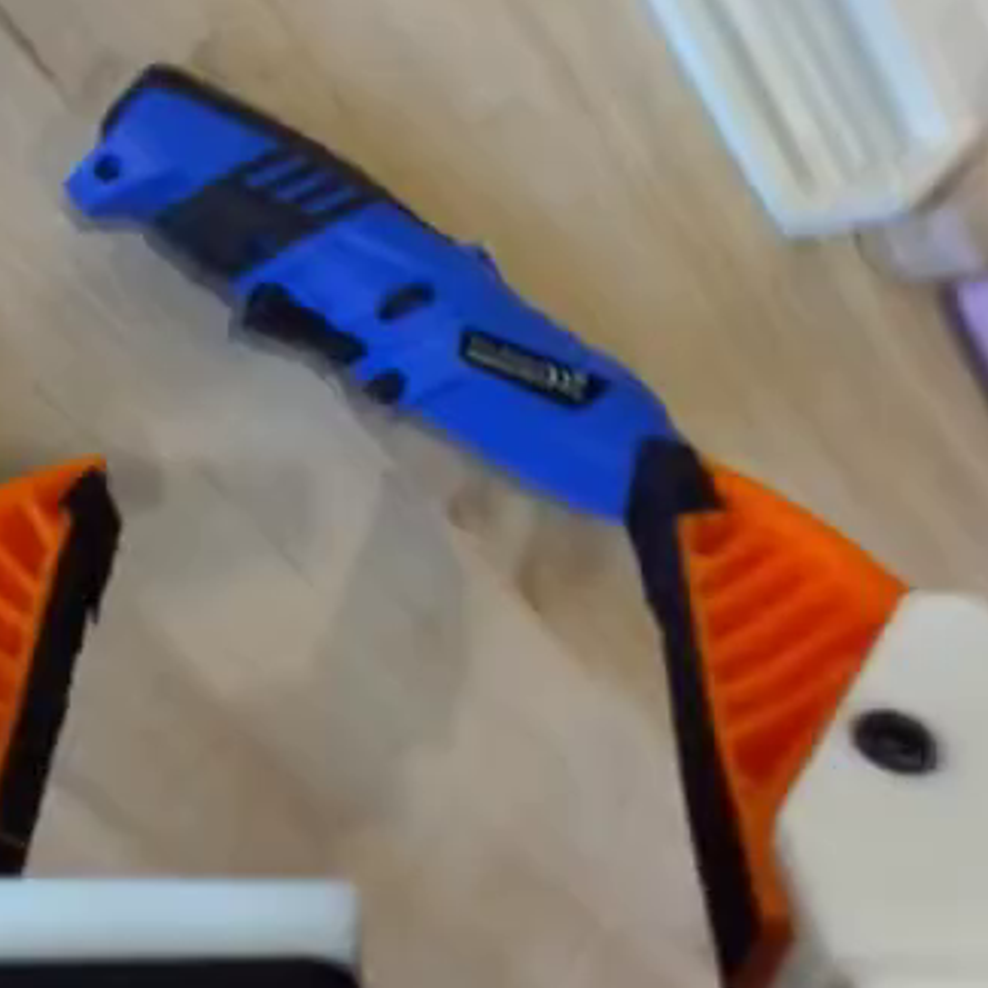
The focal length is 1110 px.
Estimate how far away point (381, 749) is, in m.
0.342
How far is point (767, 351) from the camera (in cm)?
41.5
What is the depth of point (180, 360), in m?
0.318
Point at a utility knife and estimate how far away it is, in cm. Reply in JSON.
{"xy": [372, 293], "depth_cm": 30.0}
